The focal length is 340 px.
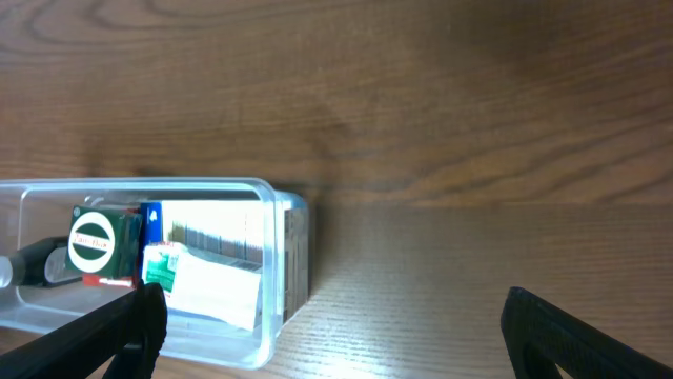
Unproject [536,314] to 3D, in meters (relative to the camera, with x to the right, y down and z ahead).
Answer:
(0.048, 0.030, 0.080)

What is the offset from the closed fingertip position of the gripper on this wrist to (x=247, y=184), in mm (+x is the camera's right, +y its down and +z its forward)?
(-59, -37, 143)

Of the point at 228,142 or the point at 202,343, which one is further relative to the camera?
the point at 228,142

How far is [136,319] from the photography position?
82 millimetres

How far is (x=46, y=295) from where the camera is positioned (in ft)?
1.13

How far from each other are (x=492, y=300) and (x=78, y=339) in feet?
0.94

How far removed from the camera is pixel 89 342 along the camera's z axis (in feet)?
0.22

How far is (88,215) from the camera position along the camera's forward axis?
32.5 cm

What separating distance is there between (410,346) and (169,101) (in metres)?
0.35

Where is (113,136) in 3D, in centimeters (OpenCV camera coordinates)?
(-26.3, -6.2, 40.4)

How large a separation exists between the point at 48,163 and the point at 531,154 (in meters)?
0.55

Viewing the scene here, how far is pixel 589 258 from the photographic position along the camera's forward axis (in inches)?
10.17

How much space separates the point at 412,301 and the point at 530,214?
0.12 m

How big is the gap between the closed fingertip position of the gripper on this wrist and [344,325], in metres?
0.24

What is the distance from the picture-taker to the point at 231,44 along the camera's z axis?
1.180 ft

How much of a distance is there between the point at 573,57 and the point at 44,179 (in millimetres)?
595

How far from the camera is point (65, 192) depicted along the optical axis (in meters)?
0.32

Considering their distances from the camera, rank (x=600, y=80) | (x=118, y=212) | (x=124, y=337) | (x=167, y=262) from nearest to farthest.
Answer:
(x=124, y=337)
(x=600, y=80)
(x=167, y=262)
(x=118, y=212)

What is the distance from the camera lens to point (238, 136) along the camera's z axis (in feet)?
1.16

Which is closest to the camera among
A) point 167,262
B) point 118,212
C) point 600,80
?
point 600,80

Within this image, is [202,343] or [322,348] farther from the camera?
[322,348]

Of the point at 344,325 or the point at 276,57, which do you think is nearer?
the point at 344,325

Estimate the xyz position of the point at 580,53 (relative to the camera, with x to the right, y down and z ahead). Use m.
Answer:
(0.194, -0.106, 0.265)

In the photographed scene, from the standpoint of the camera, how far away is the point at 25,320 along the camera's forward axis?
0.31m

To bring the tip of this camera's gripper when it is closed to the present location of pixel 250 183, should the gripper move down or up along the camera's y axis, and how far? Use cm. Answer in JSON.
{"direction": "up", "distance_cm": 3.8}

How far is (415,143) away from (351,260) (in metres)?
0.12

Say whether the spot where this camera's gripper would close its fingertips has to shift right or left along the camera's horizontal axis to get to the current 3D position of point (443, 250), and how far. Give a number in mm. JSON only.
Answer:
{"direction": "right", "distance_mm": 94}
